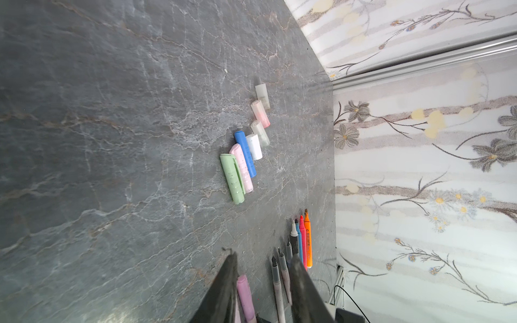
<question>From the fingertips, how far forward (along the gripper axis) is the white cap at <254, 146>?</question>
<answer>0.155 m</answer>
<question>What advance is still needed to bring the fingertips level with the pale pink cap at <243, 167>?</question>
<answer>0.127 m</answer>
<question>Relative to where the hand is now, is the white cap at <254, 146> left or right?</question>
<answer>left</answer>
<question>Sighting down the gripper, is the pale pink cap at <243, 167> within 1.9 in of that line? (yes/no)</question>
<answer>yes</answer>
